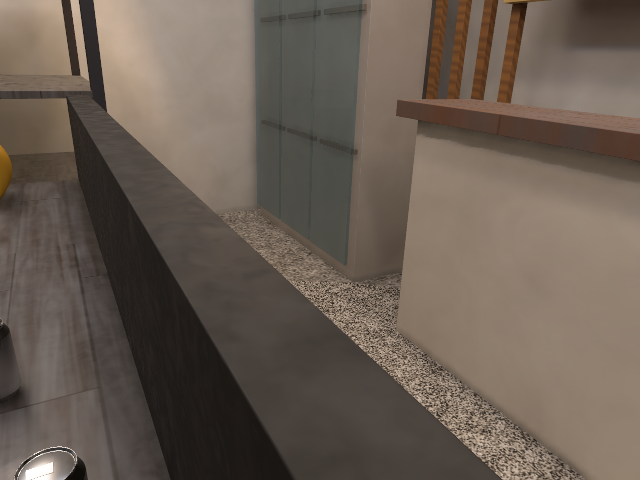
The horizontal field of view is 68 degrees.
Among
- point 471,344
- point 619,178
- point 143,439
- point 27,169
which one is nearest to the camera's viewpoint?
point 143,439

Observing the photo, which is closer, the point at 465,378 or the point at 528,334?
the point at 528,334

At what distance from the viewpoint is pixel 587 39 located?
2134mm

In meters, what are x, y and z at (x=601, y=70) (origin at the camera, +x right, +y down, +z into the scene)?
(1.246, -0.750, 2.100)

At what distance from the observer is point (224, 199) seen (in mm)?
4173

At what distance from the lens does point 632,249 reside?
53.93 inches

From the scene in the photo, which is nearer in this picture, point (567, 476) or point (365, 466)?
point (365, 466)

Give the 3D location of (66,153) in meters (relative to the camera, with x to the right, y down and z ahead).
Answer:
(-1.718, -0.586, 3.216)

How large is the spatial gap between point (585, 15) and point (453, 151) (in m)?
0.935

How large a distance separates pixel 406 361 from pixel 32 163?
2.493 meters

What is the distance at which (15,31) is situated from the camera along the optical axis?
3.092 meters

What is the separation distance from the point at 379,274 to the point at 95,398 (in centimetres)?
244.1

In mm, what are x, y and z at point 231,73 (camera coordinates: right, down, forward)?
(-717, -1350, 3846)

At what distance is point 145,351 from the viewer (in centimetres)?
64.1

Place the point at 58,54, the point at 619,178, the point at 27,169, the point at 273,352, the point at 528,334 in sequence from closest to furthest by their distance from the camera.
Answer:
1. the point at 273,352
2. the point at 619,178
3. the point at 528,334
4. the point at 27,169
5. the point at 58,54

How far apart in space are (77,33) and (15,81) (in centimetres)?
110.5

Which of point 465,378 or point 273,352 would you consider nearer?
point 273,352

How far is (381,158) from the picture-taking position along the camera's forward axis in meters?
2.769

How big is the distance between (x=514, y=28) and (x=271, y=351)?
2344 millimetres

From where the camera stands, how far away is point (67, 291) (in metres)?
1.062

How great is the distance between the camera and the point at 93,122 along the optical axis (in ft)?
3.836

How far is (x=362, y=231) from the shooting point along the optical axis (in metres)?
2.880

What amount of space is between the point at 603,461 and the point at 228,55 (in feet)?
11.639
